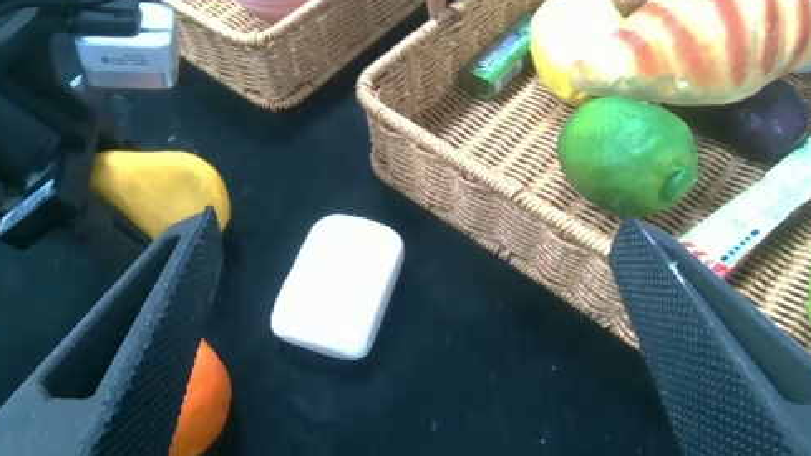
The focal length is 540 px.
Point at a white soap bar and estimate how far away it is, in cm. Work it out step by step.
Position in the image: (330, 309)
Edge pixels: (315, 350), (361, 219)
Apparent size = √((361 - 315)² + (350 - 219)²) = 139 px
Physical size ≈ 8.6 cm
Depth = focal length · physical size / apparent size = 540 · 8.6 / 139 = 33.4 cm
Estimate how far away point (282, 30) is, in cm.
38.3
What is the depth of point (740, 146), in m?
0.335
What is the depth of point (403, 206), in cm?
36.6
